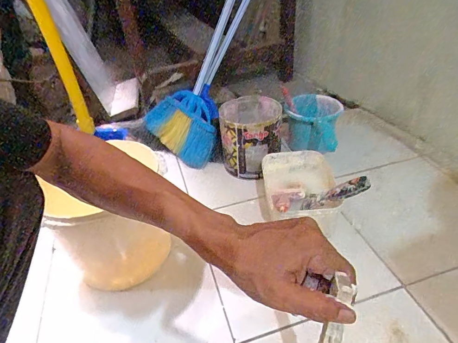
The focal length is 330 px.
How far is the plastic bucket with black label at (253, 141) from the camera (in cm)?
79.4
